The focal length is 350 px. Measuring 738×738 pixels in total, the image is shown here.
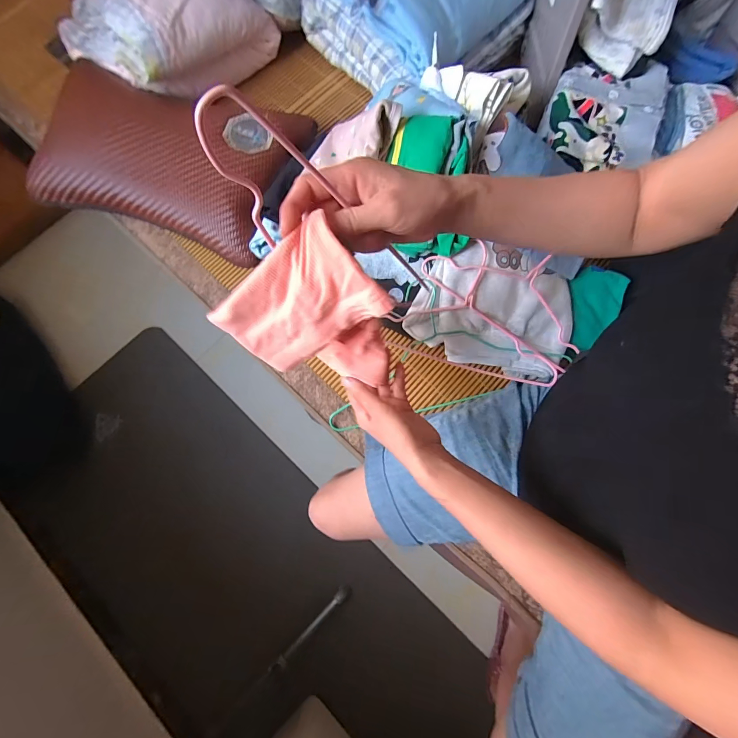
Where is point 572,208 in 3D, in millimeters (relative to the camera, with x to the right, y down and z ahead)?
(181, -143, 309)

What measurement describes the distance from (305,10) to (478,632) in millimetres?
1436

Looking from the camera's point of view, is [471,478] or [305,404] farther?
[305,404]

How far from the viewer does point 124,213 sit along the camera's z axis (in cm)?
65.3

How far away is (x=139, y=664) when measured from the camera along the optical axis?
0.865m

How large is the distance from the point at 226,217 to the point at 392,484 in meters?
0.513

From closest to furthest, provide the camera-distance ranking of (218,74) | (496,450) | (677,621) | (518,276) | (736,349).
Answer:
(736,349)
(677,621)
(496,450)
(518,276)
(218,74)

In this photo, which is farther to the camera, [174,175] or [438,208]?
[174,175]

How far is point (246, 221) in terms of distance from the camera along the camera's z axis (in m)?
0.594

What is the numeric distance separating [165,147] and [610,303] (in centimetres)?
77.9

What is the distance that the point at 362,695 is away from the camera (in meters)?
0.860

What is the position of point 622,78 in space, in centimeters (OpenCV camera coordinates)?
(39.4, -45.2, 54.1)

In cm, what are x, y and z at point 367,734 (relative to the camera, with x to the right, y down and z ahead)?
(-0.3, 86.5, 82.4)

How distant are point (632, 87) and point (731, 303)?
53.8 centimetres

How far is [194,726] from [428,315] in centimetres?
110.2

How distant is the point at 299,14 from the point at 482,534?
924mm

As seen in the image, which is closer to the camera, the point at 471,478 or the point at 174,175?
the point at 471,478

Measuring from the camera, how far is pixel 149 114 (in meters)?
0.613

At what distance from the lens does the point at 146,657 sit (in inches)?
34.44

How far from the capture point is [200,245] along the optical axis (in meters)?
0.637

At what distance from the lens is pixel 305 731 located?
0.770 metres

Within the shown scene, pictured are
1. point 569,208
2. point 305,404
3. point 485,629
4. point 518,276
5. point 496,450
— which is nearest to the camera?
point 569,208

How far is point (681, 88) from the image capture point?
1.902 feet
